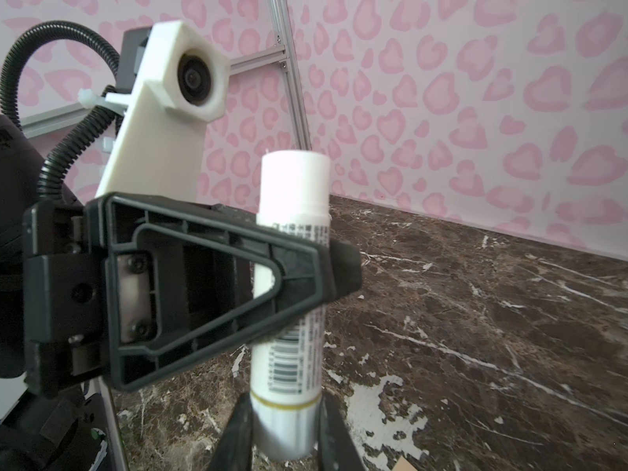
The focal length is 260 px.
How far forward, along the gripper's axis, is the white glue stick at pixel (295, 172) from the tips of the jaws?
2.1 cm
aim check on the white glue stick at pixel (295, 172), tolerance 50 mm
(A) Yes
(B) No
(B) No
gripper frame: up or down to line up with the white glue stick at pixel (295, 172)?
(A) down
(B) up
(B) up
